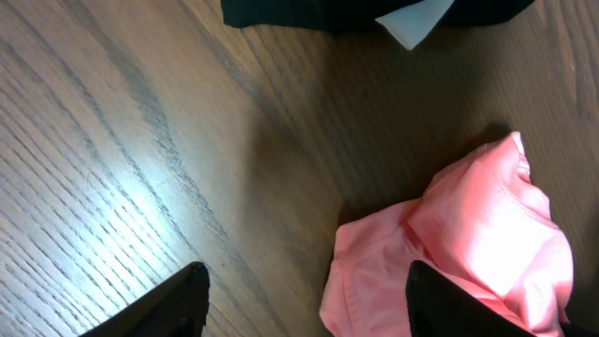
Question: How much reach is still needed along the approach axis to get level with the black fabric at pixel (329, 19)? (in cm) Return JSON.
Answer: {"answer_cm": 11}

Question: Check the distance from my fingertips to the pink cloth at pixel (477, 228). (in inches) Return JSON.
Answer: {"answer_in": 5}

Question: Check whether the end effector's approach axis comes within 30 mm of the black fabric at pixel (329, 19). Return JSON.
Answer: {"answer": false}

